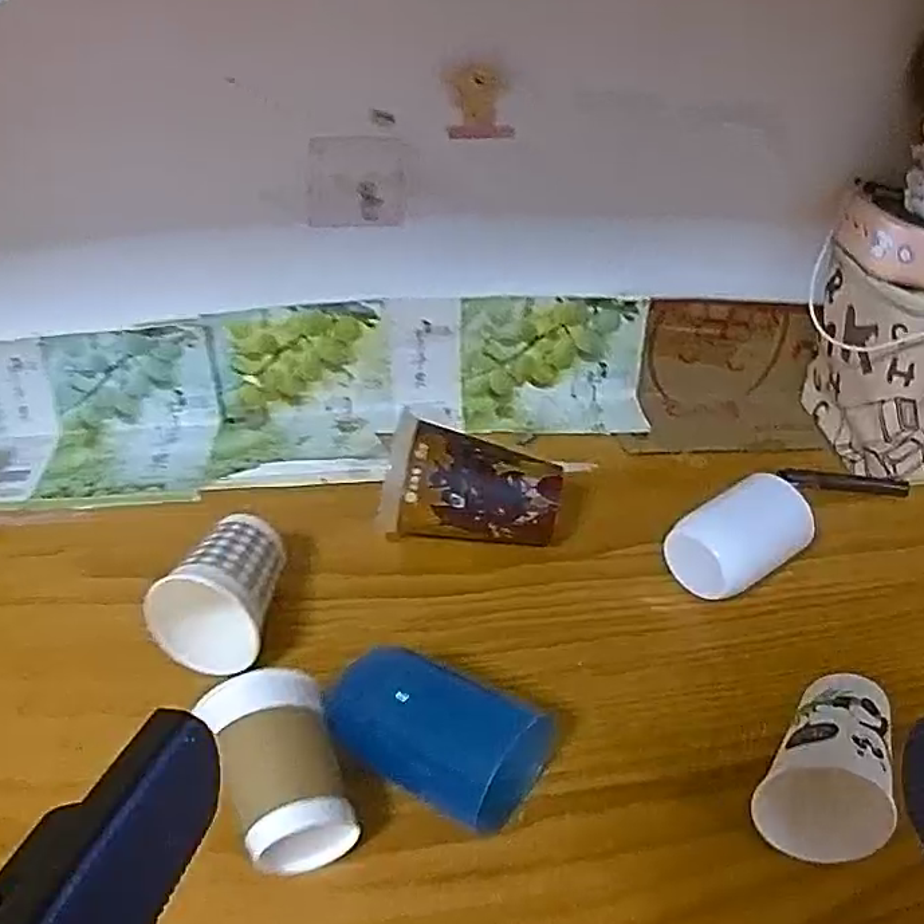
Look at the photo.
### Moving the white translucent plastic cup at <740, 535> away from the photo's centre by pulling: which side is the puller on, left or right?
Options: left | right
right

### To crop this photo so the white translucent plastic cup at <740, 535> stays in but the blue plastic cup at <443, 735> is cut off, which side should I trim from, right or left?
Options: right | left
left

